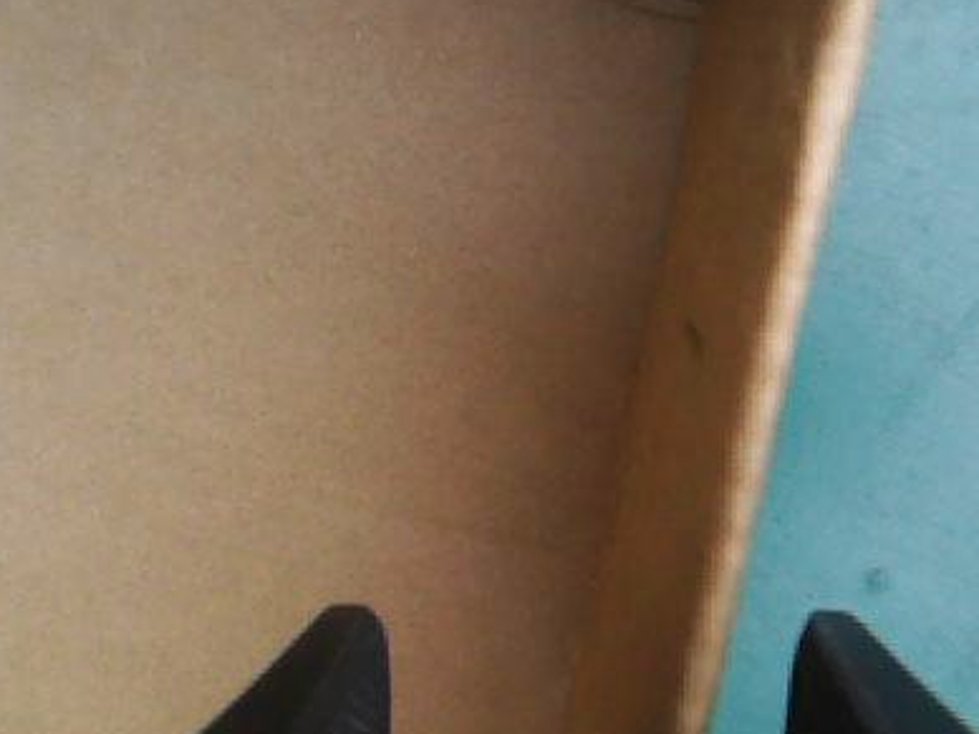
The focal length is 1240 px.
the box @ <291, 215> separation from fingertips: 10.5 centimetres
